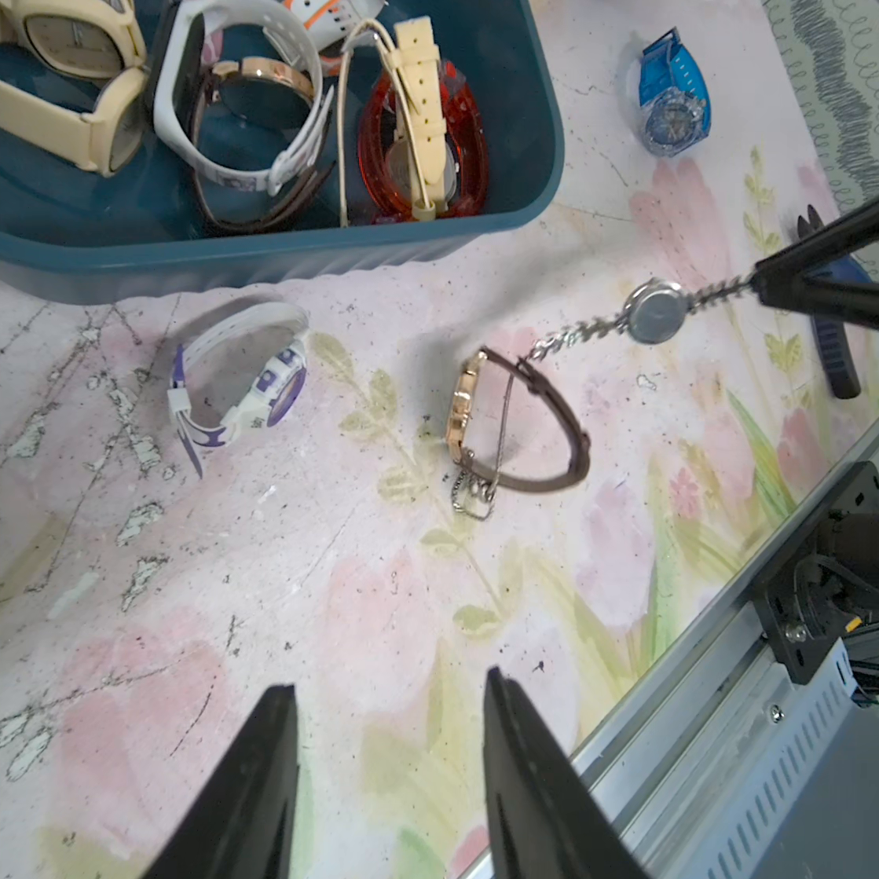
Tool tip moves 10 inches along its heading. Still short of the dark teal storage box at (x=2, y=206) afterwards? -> no
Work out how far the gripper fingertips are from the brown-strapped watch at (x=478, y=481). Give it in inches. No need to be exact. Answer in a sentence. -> Distance is 7 inches.
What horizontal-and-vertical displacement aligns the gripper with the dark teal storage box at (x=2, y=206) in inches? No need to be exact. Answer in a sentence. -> Correction is 5 inches to the left and 3 inches up.
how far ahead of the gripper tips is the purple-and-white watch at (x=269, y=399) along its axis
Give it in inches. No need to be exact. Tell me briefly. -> 4 inches or so.
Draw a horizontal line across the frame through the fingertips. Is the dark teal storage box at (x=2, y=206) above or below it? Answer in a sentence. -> In the frame, the dark teal storage box at (x=2, y=206) is above the fingertips.
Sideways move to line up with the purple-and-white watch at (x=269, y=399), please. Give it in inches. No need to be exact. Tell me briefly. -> Roughly 2 inches to the left.
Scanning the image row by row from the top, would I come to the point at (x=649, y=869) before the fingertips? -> No.
